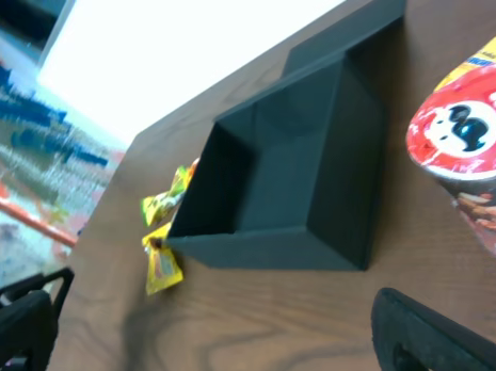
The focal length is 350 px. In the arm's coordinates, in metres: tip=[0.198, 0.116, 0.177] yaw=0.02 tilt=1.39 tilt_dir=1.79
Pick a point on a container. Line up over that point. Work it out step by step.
Container: at (275, 251)
Where the gripper would land: below the image
Error right in the image: about -0.066 m
Error up in the image: about 0.142 m
Image right, in the arm's axes = (cos(yaw), sin(yaw)) = (cos(0.02), sin(0.02)) = (1.000, 0.020)
Image up, in the arm's axes = (-sin(yaw), cos(yaw)) = (-0.020, 1.000)
Move = error right * image right + error up * image up = -0.066 * (1.000, 0.020) + 0.142 * (-0.020, 1.000) = (-0.069, 0.141) m
New position = tip + move = (0.198, 0.116) + (-0.069, 0.141) = (0.129, 0.257) m
Distance to move = sqrt((-0.069)^2 + 0.141^2) = 0.157 m
Lined up already (within 0.02 m)? 0.157 >= 0.02, so no
